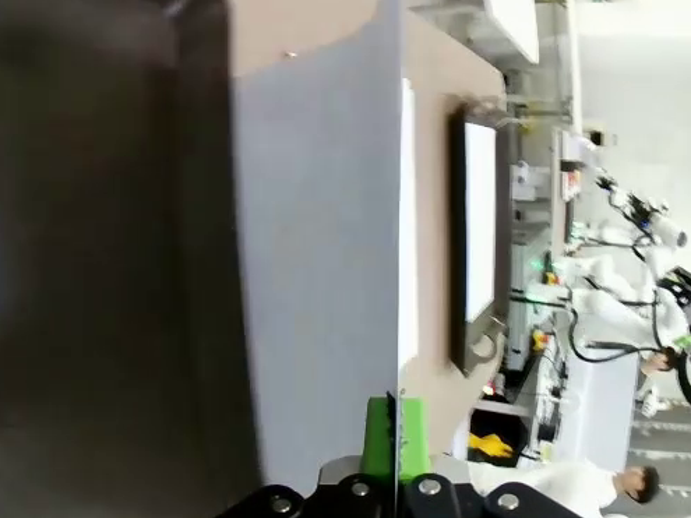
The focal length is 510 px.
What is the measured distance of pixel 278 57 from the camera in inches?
12.75

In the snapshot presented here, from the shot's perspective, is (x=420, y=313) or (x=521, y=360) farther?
(x=521, y=360)

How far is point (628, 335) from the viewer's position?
85.51 inches

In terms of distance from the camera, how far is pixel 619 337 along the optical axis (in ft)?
7.235

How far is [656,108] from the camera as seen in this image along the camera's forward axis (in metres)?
4.325

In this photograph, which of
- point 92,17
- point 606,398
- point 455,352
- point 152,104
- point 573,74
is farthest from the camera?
point 573,74

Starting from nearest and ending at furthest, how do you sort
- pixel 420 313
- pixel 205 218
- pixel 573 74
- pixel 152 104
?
1. pixel 152 104
2. pixel 205 218
3. pixel 420 313
4. pixel 573 74

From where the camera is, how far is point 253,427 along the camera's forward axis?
284mm

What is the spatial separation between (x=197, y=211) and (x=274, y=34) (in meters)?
0.142

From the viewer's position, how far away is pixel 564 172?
79.72 inches

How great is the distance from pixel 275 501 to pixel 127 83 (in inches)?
8.03

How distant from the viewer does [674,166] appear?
4.398m

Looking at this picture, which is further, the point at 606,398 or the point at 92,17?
the point at 606,398

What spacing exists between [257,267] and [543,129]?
14.205 feet

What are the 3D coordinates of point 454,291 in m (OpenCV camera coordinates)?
(0.146, 0.043, 0.668)

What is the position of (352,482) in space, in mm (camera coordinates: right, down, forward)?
(1, 49, 104)

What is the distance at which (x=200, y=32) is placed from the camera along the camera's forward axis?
0.240 m

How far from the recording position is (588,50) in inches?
160.65

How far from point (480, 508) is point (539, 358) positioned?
8.457 ft

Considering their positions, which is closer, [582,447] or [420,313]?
[420,313]

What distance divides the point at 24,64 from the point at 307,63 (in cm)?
22.0

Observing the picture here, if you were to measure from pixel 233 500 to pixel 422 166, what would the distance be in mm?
407

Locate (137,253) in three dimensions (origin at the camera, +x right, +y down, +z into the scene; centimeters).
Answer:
(-10.2, -0.3, 23.4)
